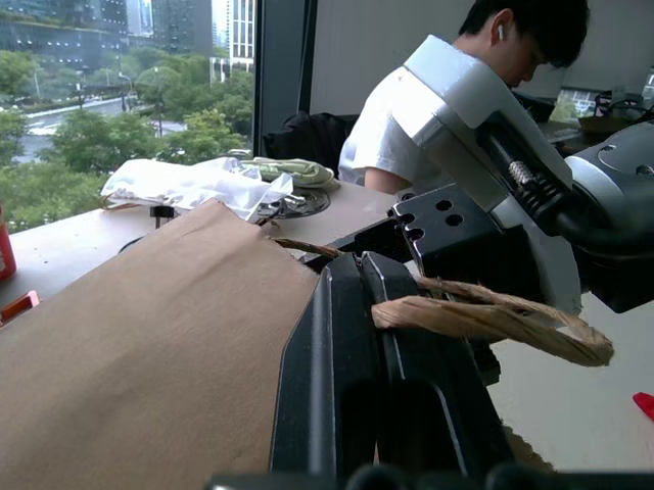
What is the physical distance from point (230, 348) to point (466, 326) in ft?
0.207

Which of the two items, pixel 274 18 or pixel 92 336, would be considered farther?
pixel 274 18

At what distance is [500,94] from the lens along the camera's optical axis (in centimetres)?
9.8

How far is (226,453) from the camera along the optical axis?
85 mm

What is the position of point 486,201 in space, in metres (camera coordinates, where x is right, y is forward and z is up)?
(0.050, 0.129, 0.015)

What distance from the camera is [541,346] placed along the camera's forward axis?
0.066 meters

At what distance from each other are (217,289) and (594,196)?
12.7 cm

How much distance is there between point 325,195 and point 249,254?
0.577 m

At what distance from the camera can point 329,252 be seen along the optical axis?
149 millimetres

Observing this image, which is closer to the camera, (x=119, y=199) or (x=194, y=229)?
(x=194, y=229)

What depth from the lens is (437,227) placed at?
0.142 meters

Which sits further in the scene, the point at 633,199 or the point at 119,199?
the point at 119,199

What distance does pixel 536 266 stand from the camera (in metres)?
0.133

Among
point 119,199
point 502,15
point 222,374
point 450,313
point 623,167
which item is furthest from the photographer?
point 502,15

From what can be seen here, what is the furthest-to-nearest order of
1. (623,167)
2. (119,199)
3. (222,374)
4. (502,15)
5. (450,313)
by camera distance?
(502,15) > (119,199) > (623,167) > (222,374) > (450,313)

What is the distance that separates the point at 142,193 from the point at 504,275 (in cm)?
51.3

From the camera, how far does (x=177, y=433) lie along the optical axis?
0.089 meters

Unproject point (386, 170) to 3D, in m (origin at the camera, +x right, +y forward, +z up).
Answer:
(0.122, 0.853, 0.166)

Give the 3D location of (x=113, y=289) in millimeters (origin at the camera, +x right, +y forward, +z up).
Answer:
(-70, 131, -13)

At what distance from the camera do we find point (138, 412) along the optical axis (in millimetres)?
94

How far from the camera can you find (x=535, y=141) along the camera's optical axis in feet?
0.338

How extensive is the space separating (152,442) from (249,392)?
0.91 inches

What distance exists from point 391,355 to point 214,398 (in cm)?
5.3
